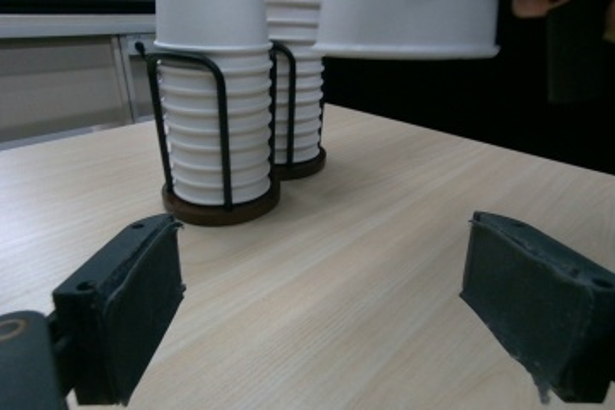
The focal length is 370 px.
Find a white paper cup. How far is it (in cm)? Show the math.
Position in the image: (212, 24)
Endpoints: (156, 25), (265, 25)
Apparent size = 265 - 156 = 109 px
Real size: about 7.7 cm
Distance = focal length * real size / apparent size = 370 * 7.7 / 109 = 26.1 cm
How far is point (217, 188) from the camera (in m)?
0.295
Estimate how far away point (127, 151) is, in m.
0.446
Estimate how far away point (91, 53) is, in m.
1.473
